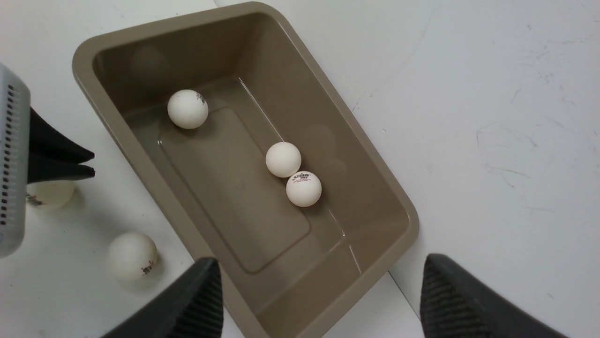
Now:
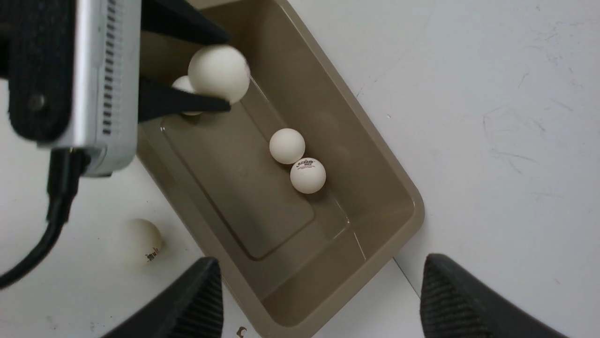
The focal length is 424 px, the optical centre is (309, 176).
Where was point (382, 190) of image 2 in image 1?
[377, 203]
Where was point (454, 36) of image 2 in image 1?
[448, 54]
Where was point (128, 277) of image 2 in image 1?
[123, 290]
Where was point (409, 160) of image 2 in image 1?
[404, 174]
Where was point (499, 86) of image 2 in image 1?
[492, 102]
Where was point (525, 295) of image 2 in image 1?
hidden
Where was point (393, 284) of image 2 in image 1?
[388, 298]
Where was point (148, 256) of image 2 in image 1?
[144, 270]
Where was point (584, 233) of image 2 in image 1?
[576, 247]
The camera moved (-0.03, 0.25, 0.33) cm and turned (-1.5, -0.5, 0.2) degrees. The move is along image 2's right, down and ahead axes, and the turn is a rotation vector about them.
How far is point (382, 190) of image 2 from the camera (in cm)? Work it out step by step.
Match in image 1: (377, 203)
Lens distortion: small
Without the rotation = (377, 203) rotated by (1.5, 0.5, -0.2) degrees = (381, 192)
Shift in y = 192 - 190 = 2 px, too small to triangulate
Depth by eye ~ 46.2 cm
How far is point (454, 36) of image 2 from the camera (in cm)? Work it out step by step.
Match in image 1: (448, 54)
Lens distortion: small
Without the rotation = (448, 54) rotated by (1.5, 0.5, -0.2) degrees = (453, 41)
Shift in y = 41 - 36 = 5 px, too small to triangulate
Depth by eye ~ 36.4 cm
